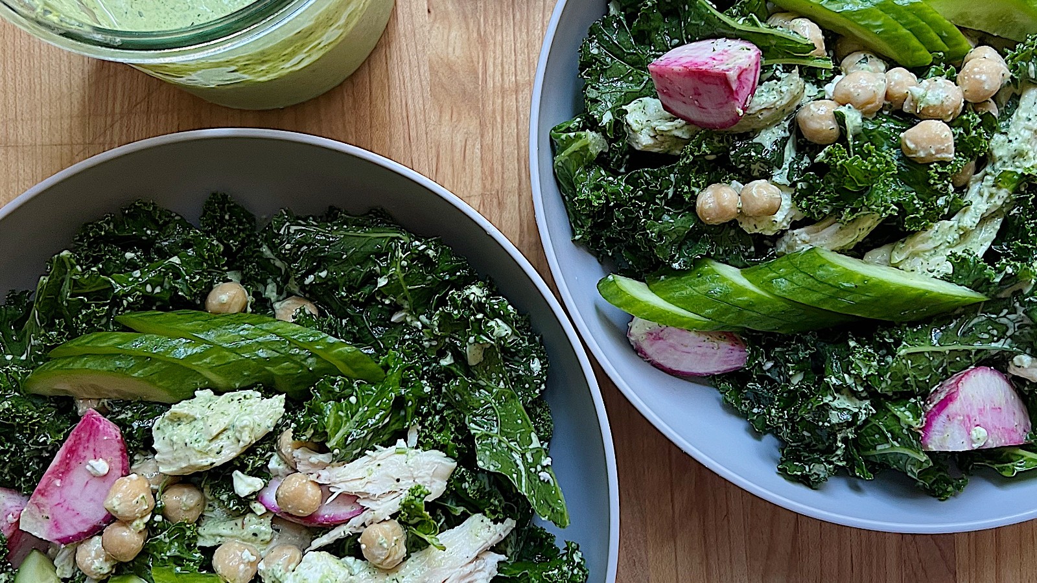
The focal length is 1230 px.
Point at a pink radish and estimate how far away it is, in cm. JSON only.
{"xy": [78, 484], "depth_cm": 30.6}
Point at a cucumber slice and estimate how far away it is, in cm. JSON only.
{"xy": [865, 286], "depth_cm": 30.2}
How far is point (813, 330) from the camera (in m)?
0.320
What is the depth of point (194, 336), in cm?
30.9
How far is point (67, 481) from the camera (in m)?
0.307
